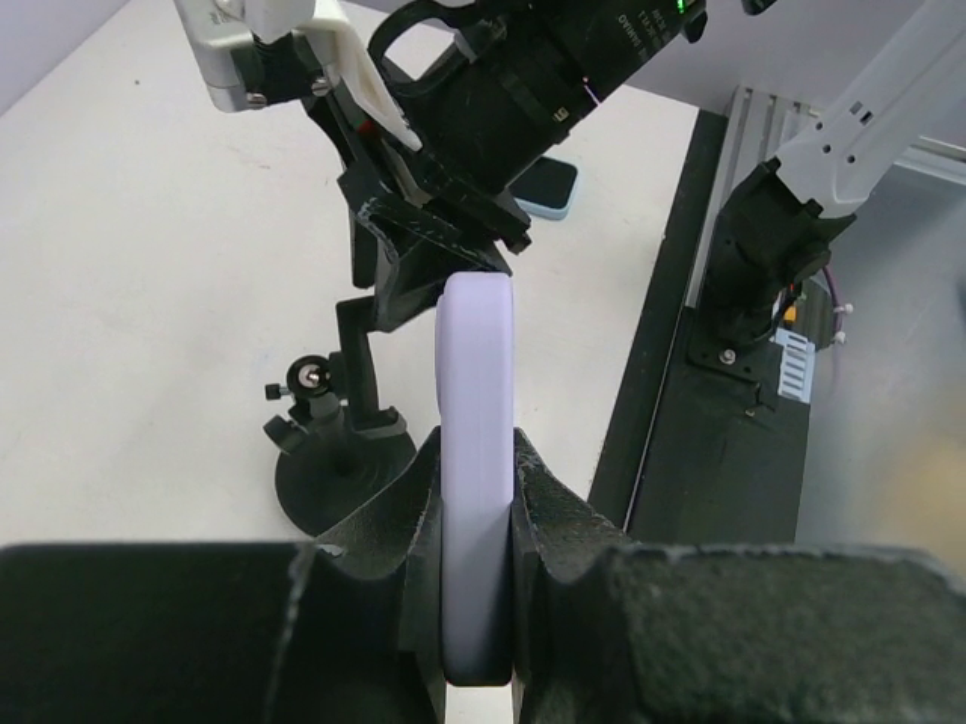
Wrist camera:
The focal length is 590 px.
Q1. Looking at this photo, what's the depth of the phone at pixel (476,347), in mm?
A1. 104 millimeters.

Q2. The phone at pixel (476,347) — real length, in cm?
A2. 7 centimeters.

